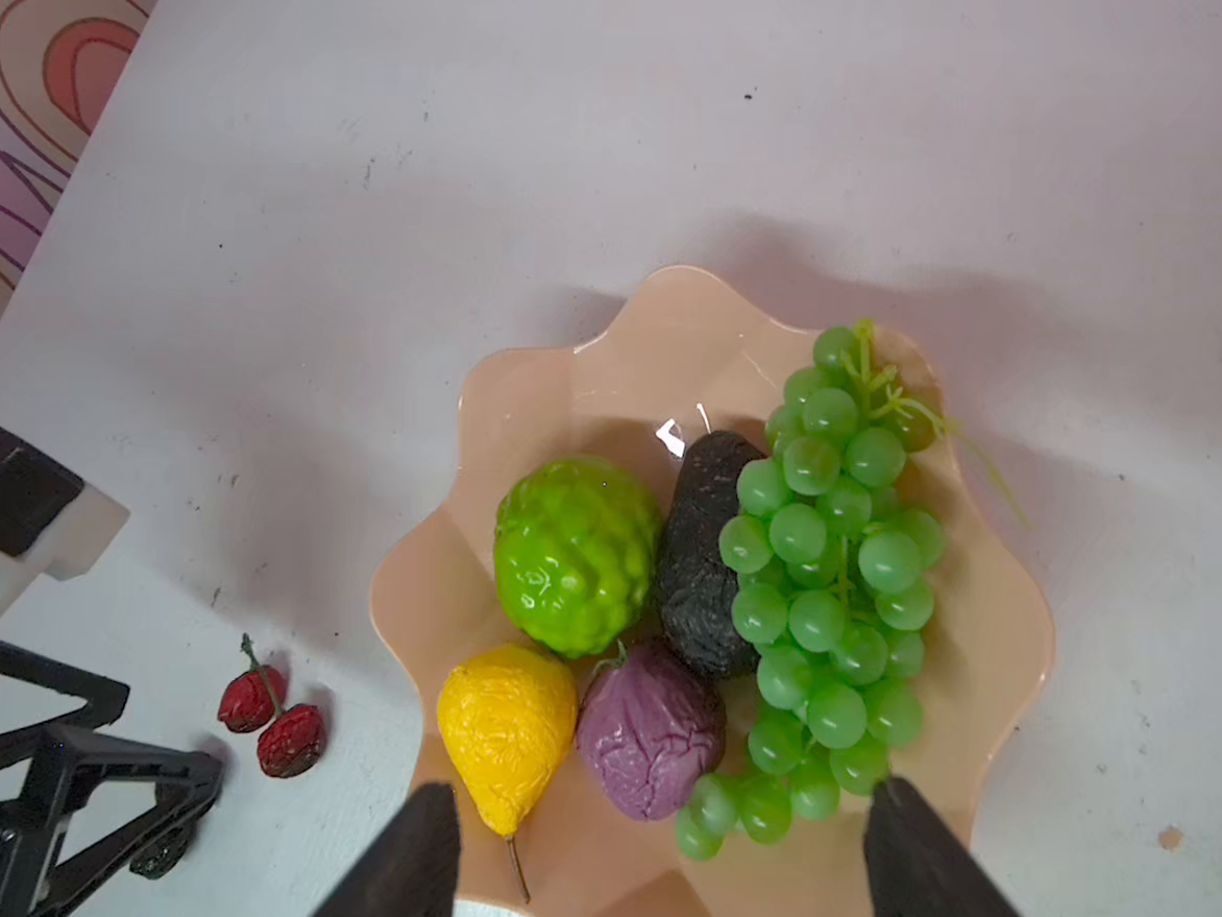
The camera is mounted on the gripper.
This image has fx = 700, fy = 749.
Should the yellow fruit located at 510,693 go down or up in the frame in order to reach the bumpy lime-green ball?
up
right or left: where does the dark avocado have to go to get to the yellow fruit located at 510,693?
left
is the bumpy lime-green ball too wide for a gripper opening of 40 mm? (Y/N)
Y
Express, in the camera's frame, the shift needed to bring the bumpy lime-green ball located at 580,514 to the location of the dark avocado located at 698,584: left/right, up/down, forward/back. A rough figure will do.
right 44 mm, down 23 mm and back 5 mm
